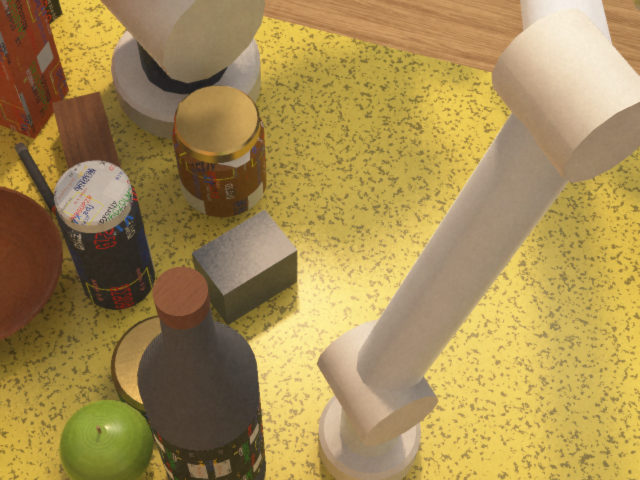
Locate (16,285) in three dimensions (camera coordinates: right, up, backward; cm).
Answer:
(-25.5, -3.8, -93.8)

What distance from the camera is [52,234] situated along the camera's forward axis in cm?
93.2

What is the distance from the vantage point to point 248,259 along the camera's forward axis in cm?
89.5

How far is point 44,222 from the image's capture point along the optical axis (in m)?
0.938

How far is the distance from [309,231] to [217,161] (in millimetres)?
117

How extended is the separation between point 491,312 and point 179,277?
39.6cm

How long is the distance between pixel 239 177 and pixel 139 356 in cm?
16.9

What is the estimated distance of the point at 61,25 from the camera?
108.3 cm

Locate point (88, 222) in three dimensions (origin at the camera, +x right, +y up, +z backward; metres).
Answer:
(-0.168, 0.013, -0.810)

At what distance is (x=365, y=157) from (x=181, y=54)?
199 millimetres

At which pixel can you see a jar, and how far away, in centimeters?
(220,151), 89.4 centimeters

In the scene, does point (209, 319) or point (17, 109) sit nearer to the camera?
point (209, 319)

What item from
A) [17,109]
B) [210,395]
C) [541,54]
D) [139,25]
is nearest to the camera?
[541,54]

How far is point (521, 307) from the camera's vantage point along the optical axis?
3.081 feet

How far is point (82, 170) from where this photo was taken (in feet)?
2.729

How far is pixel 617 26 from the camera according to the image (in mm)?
1994

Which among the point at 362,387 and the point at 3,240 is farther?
the point at 3,240

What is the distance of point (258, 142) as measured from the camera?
0.919m
